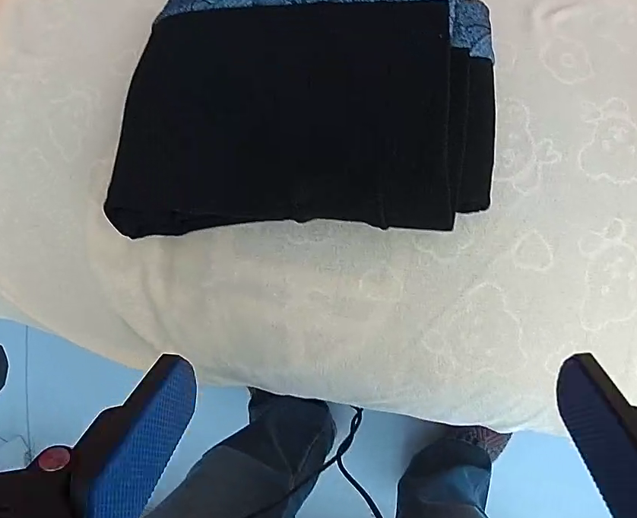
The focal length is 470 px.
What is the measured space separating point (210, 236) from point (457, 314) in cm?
21.2

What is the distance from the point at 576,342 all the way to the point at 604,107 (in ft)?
0.645

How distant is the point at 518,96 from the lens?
33.4cm

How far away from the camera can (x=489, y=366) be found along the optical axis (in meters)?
0.343

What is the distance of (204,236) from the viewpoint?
0.391 metres

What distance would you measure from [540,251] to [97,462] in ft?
1.073

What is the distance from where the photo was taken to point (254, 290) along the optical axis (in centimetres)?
38.2

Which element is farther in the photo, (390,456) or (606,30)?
(390,456)

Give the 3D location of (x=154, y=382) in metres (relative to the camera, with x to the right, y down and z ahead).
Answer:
(-0.040, 0.030, 0.105)

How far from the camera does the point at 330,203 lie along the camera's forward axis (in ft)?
0.965

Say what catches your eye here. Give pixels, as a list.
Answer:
- thin black cable (374,508)

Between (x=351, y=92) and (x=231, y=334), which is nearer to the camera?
(x=351, y=92)

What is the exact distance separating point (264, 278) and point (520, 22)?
1.027 feet

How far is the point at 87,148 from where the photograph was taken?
0.419 m

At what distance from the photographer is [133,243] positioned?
1.352ft

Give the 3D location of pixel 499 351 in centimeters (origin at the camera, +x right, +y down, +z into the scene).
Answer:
(13.9, 7.3, 33.9)

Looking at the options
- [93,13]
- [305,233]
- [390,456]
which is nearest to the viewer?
[305,233]

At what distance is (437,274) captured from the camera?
0.343 m
